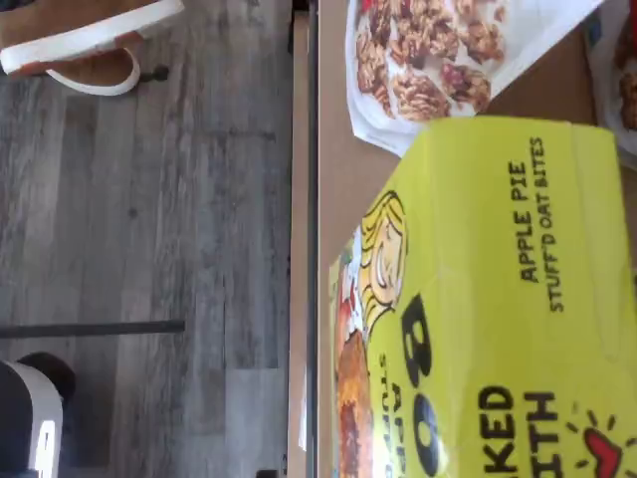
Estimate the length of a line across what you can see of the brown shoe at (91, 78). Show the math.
True size: about 13.6 cm
Opposite edges: (64, 85), (139, 66)
Size in pixels = sqrt((139 - 64)^2 + (85 - 66)^2) = 77 px
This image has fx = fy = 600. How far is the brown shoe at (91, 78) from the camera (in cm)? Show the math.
Distance = focal length * true size / size in pixels = 600 * 13.6 / 77 = 106.0 cm
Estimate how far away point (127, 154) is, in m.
1.073
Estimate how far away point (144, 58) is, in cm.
112.9
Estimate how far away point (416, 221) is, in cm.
14.7
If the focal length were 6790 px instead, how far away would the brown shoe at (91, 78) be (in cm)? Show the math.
Distance = focal length * true size / size in pixels = 6790 * 13.6 / 77 = 1199.3 cm
